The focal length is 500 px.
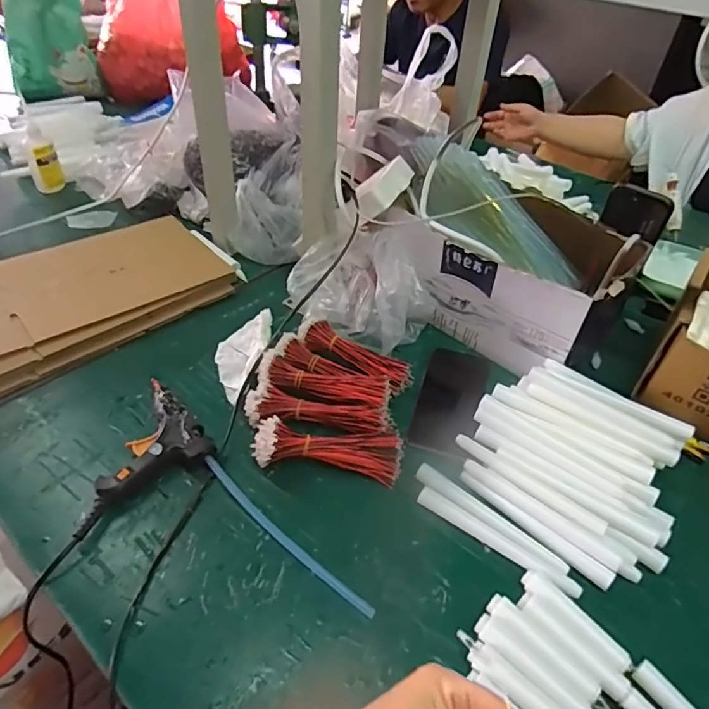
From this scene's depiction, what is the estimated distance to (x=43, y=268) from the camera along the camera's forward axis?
2.169ft

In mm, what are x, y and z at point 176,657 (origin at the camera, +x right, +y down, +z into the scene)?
(-130, 222, 369)

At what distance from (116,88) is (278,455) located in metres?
1.162

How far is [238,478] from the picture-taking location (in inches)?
19.03

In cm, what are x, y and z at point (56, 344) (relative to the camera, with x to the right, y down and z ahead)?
(-34.9, -1.2, 59.1)

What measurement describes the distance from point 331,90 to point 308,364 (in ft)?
0.960

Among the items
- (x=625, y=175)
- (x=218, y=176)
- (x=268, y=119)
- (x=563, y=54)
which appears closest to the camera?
(x=218, y=176)

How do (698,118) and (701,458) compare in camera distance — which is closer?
(701,458)

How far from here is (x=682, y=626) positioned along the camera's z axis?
411 mm

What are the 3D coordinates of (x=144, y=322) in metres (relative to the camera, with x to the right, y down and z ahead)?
(-0.267, -0.041, 0.642)

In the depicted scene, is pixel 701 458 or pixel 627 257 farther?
pixel 627 257

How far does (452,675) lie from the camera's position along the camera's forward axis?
0.919 feet

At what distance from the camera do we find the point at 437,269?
2.056 feet

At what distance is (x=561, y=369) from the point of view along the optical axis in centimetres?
55.8

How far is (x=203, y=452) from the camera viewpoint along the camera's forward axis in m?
0.486

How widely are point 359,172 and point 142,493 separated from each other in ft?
1.801

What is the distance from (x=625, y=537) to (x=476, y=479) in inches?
5.25

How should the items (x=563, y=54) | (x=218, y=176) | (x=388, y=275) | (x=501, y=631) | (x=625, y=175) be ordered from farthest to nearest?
(x=563, y=54) → (x=625, y=175) → (x=218, y=176) → (x=388, y=275) → (x=501, y=631)

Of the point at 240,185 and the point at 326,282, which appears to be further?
the point at 240,185

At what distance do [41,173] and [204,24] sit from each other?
46.9cm

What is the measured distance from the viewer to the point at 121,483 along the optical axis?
456mm

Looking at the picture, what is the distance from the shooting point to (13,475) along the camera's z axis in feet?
1.566

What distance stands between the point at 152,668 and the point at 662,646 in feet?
1.276
